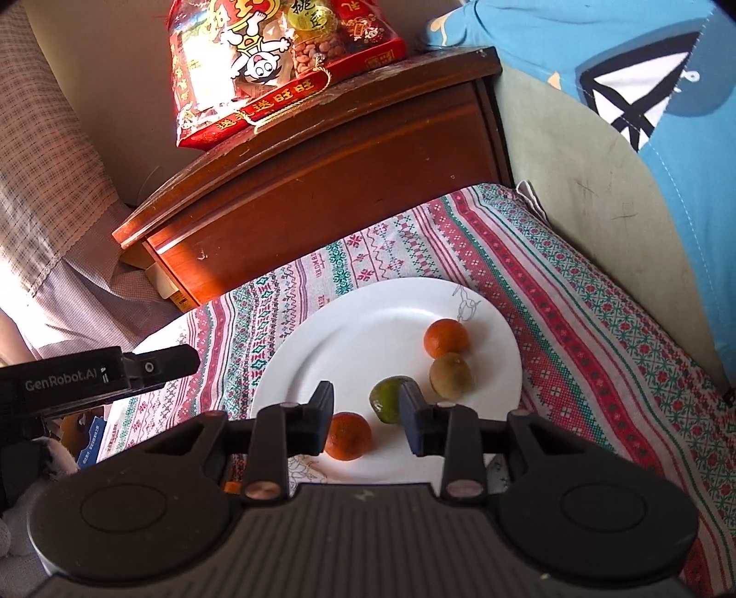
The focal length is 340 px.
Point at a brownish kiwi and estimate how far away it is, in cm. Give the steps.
Pixel: (451, 375)
Edge pixels: (439, 357), (461, 396)
Size in pixels = √((461 - 439)² + (396 - 357)²) = 45 px
Physical size ≈ 2.7 cm
Depth = focal length · physical size / size in pixels = 340 · 2.7 / 45 = 20.4 cm
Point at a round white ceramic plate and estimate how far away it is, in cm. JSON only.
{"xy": [322, 340], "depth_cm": 28.9}
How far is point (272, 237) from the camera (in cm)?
38.2
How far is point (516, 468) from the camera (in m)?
0.07
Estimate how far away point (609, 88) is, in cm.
12.5
